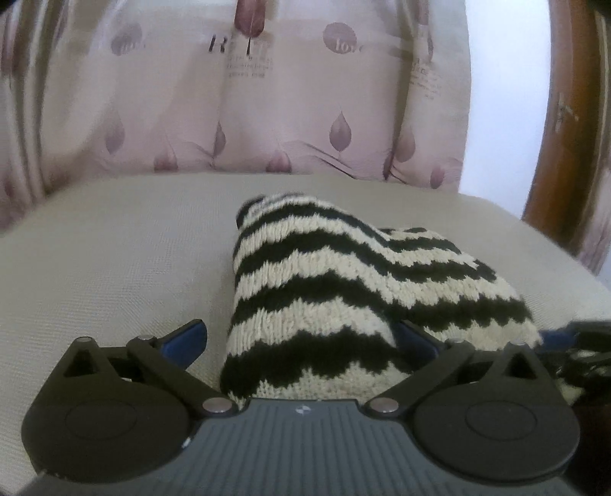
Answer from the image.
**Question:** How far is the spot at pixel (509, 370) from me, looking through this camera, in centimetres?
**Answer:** 6.8 cm

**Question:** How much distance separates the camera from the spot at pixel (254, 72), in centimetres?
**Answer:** 43.7 cm

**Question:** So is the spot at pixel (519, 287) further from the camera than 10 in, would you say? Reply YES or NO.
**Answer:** YES

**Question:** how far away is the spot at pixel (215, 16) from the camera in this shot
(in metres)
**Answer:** 0.369 m

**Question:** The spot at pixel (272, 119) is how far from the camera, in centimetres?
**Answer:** 51.7 cm

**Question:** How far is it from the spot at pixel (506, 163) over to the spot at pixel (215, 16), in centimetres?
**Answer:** 90.4 cm

